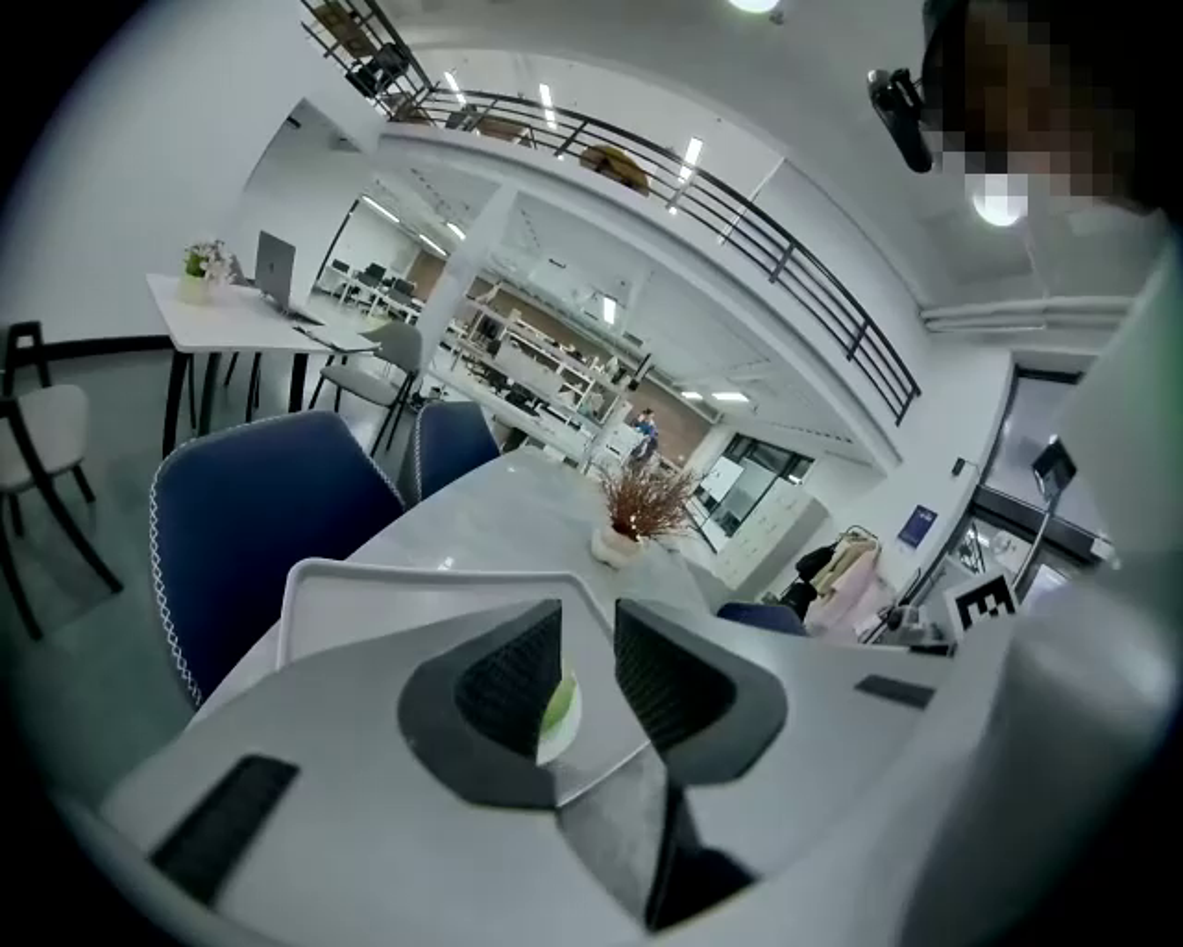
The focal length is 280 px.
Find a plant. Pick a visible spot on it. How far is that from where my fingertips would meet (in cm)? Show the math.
Where the fingertips would meet: pixel (608, 598), depth ≈ 11.0 cm
Plant: pixel (647, 498), depth ≈ 51.7 cm
Forward = object depth − fingertip depth = 51.7 − 11.0 = 40.7 cm
Right of the fingertips ≈ 10.3 cm
Down from the fingertips ≈ 0.1 cm
Total distance = √(forward² + right² + down²) = √(40.7² + 10.3² + 0.1²) = 42.0 cm
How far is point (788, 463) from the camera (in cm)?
463.2
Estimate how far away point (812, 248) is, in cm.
222.8
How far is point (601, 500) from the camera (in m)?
0.93
